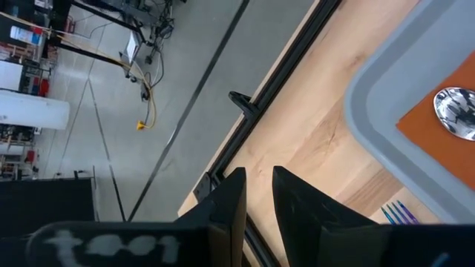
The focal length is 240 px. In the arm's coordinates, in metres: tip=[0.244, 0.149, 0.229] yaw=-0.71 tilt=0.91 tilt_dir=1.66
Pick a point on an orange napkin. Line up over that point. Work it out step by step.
Orange napkin: pixel (450, 149)
Going straight down, the gripper lands at: (386, 185)
Offset right in the image ≈ 0.063 m
Offset up in the image ≈ 0.033 m
Image right, in the arm's axes = (cos(yaw), sin(yaw)) = (cos(-0.71), sin(-0.71)) = (0.758, -0.652)
Image up, in the arm's axes = (-sin(yaw), cos(yaw)) = (0.652, 0.758)
Move = offset right · image right + offset up · image up = 0.063 · (0.758, -0.652) + 0.033 · (0.652, 0.758) = (0.069, -0.016) m
Target = tip + move = (0.244, 0.149) + (0.069, -0.016) = (0.313, 0.133) m
Distance to move = √(0.069² + (-0.016)²) = 0.071 m
Lined up to begin with (within 0.02 m)? 0.071 ≥ 0.02, so no
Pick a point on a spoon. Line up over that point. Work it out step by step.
Spoon: pixel (454, 100)
Going straight down, the gripper lands at: (386, 185)
Offset right in the image ≈ 0.073 m
Offset up in the image ≈ 0.075 m
Image right, in the arm's axes = (cos(yaw), sin(yaw)) = (cos(-0.71), sin(-0.71)) = (0.758, -0.652)
Image up, in the arm's axes = (-sin(yaw), cos(yaw)) = (0.652, 0.758)
Move = offset right · image right + offset up · image up = 0.073 · (0.758, -0.652) + 0.075 · (0.652, 0.758) = (0.104, 0.009) m
Target = tip + move = (0.244, 0.149) + (0.104, 0.009) = (0.348, 0.158) m
Distance to move = √(0.104² + 0.009²) = 0.104 m
Lined up to begin with (within 0.02 m)? 0.104 ≥ 0.02, so no
